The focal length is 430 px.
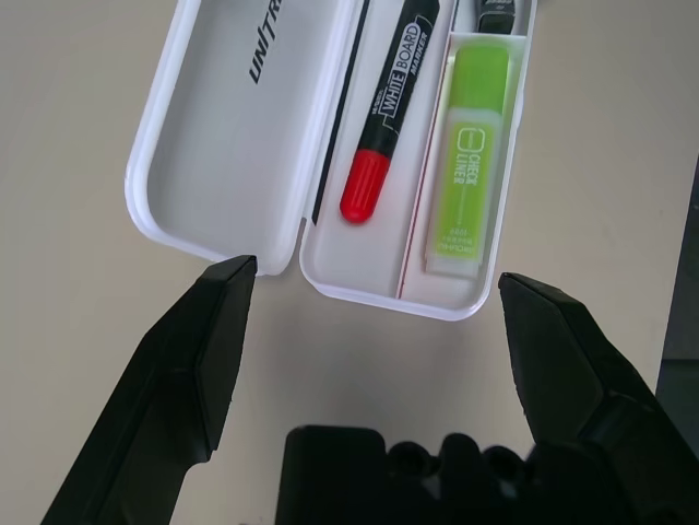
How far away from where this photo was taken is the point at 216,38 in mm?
153

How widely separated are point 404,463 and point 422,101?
0.191m

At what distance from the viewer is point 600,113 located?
199 millimetres

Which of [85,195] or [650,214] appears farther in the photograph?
[85,195]

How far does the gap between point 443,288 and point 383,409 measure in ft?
0.197

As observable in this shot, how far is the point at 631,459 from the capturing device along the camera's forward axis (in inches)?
2.81

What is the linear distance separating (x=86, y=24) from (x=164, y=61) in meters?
0.197

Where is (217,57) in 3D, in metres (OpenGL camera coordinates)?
(-0.047, 0.074, -0.154)

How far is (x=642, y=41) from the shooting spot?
202mm

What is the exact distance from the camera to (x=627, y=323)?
178 mm

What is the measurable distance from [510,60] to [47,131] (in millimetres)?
265

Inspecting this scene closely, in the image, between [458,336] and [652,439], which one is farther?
[458,336]

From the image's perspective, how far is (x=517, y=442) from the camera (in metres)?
0.176

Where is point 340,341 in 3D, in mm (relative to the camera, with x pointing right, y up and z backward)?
(-4, -36, -201)

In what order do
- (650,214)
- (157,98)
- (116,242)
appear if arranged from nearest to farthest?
1. (157,98)
2. (650,214)
3. (116,242)

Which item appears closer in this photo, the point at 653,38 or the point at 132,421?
the point at 132,421

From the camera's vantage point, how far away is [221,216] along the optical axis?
164mm

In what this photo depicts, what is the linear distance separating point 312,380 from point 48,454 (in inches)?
5.53

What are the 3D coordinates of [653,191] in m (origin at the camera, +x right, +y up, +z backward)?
(0.133, 0.032, -0.187)

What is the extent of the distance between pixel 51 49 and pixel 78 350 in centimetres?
19.3

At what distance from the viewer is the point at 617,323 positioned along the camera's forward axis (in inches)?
7.05

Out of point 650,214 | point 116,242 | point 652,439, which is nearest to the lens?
point 652,439

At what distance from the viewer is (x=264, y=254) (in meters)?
0.188
